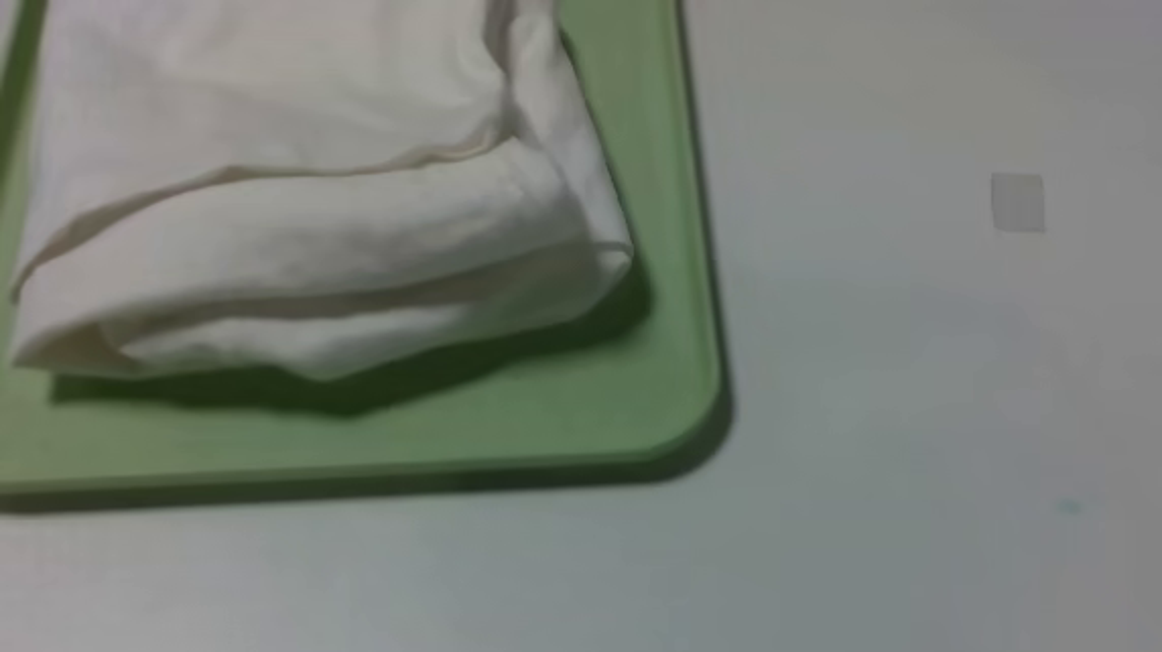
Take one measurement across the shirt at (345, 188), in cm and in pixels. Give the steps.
Real size ≈ 18.6 cm
Edges: (29, 188), (612, 188)
Size in the image = 612 - 29 = 583 px
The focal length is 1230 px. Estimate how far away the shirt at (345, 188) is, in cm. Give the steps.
Distance = focal length · real size / size in the image = 1230 · 18.6 / 583 = 39.2 cm
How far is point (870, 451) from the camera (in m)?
0.383
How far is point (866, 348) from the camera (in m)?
0.405
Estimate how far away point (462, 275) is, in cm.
38.9
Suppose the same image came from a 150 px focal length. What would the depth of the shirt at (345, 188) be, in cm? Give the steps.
Distance = focal length · real size / size in the image = 150 · 18.6 / 583 = 4.8 cm
